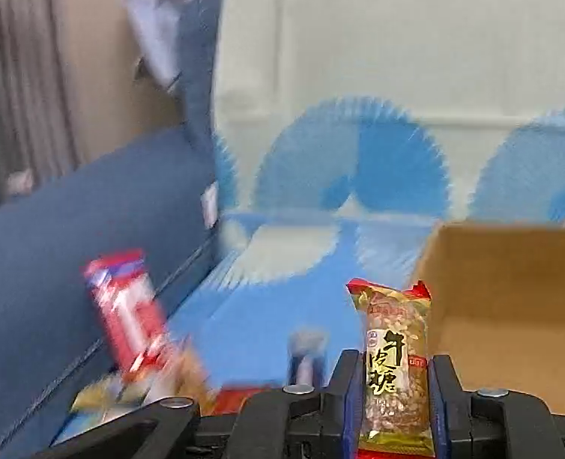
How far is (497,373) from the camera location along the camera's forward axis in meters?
0.425

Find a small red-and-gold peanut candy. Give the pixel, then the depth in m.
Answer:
[396, 370], 0.136 m

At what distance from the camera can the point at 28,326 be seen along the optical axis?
46.1cm

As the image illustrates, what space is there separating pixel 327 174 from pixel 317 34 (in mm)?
192

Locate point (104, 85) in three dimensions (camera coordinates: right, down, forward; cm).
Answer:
(-38.0, -29.4, 110.6)

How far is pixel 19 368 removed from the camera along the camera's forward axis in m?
0.446

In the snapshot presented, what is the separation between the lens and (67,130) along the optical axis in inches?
44.69

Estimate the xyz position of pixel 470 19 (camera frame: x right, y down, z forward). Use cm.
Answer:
(23.0, -27.0, 64.5)

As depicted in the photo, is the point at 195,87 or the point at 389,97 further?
the point at 195,87

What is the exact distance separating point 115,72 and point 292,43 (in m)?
0.496

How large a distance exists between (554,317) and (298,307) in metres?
0.285

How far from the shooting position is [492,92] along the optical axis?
2.136 feet

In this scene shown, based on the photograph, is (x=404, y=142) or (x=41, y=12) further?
(x=41, y=12)

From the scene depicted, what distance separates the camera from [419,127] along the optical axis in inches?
27.36

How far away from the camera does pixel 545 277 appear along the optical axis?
45.0 cm

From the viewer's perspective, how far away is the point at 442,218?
70.6 cm

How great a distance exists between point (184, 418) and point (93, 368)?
19.59 inches

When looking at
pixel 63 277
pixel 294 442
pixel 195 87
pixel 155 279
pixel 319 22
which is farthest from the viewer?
pixel 195 87
